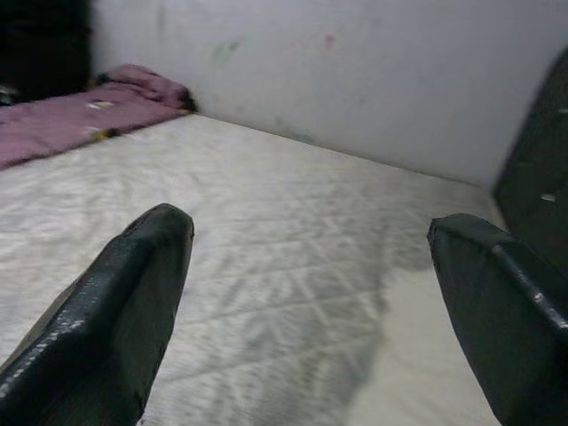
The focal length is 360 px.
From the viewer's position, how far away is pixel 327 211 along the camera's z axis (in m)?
1.005

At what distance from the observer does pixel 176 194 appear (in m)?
0.968

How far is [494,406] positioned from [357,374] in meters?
0.548

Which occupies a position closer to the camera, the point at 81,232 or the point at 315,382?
the point at 315,382

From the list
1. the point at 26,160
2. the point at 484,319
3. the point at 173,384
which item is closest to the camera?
the point at 484,319

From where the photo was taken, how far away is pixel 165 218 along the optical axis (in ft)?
0.290

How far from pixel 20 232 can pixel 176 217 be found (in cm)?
83.3

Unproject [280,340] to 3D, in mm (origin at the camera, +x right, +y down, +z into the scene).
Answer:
(-5, 216, 607)

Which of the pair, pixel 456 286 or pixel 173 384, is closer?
pixel 456 286

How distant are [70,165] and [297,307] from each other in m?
0.786

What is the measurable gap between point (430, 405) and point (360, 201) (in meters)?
0.749

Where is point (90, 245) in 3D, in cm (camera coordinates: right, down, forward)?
(-39.5, 7.1, 74.3)

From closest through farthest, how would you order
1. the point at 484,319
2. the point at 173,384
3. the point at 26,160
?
1. the point at 484,319
2. the point at 173,384
3. the point at 26,160

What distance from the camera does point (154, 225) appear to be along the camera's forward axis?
0.082 meters

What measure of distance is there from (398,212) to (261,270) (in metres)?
0.505

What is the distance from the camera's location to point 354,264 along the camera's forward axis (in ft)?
2.678

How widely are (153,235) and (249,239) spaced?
0.768m

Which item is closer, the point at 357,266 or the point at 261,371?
the point at 261,371

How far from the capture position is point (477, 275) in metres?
0.079

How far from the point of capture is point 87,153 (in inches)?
43.80

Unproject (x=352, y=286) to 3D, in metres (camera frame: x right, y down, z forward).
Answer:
(0.142, 0.156, 0.752)

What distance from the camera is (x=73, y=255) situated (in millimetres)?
709

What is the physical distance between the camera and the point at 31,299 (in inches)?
23.69
